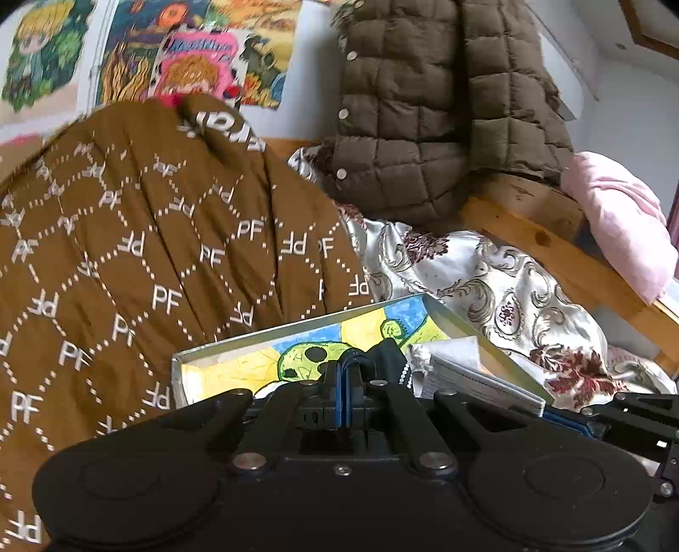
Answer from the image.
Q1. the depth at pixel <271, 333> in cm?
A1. 34.7

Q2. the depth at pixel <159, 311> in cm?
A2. 28.8

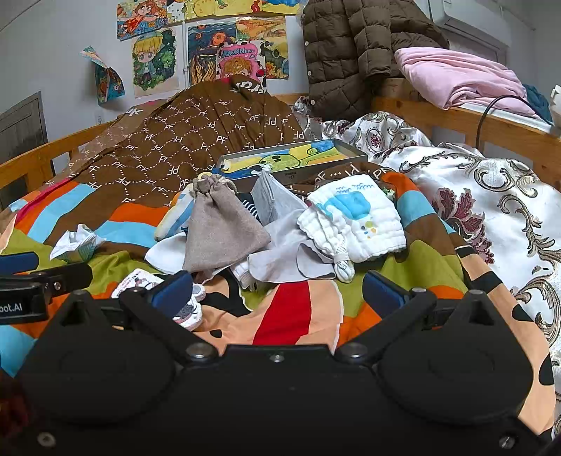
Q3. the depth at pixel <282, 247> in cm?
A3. 31.0

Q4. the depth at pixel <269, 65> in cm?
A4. 115.8

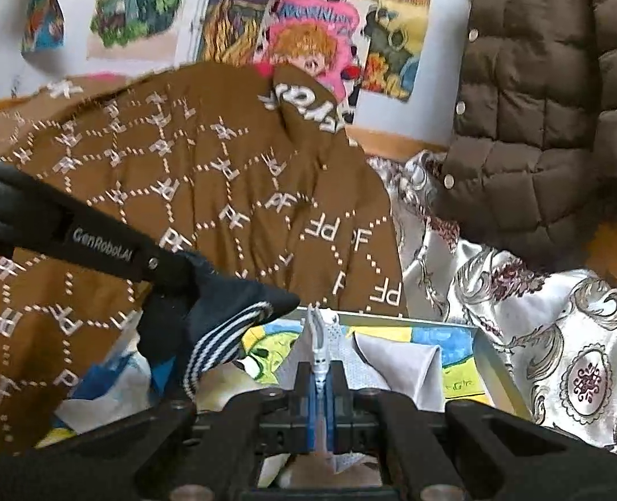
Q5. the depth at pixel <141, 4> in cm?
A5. 77.2

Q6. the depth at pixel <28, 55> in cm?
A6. 78.0

